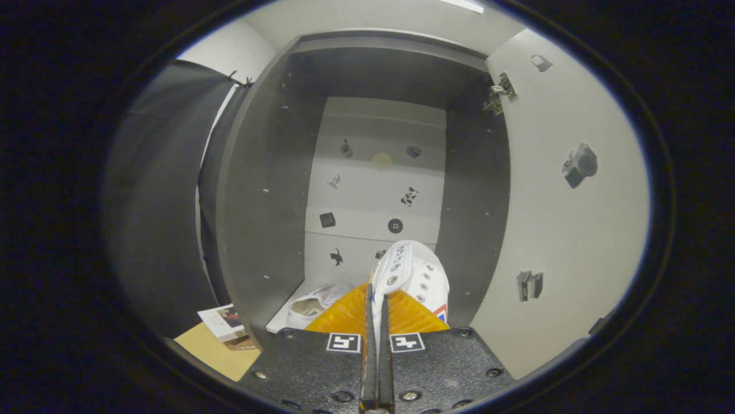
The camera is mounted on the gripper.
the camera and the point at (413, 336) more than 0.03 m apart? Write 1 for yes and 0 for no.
1

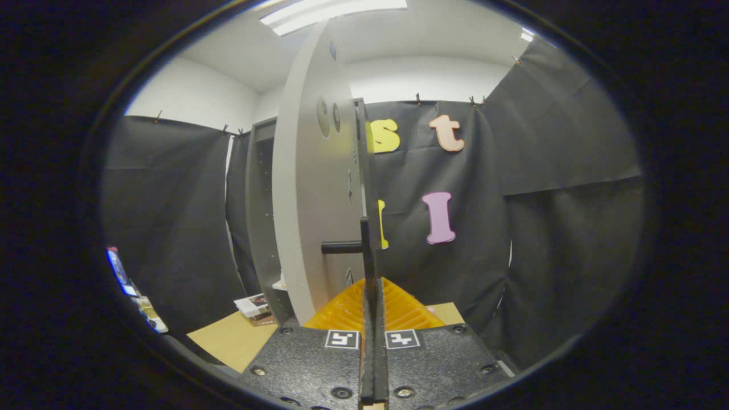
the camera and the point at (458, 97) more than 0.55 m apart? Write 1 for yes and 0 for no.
1

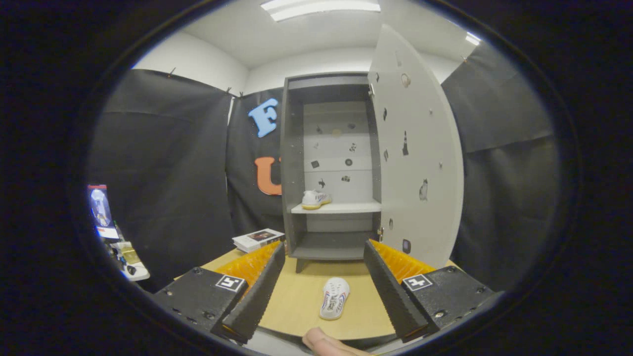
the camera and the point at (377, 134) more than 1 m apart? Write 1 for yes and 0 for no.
0

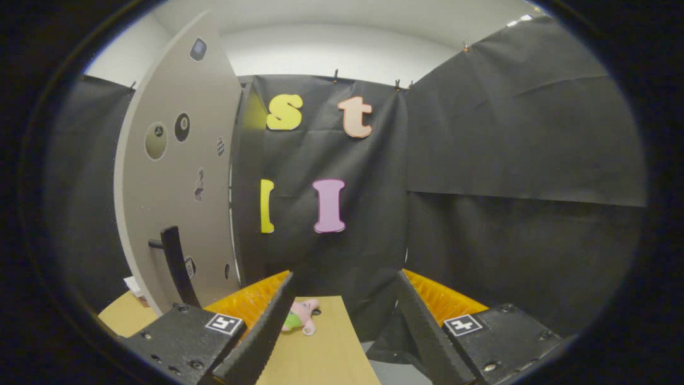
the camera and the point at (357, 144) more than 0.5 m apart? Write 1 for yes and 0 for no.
1

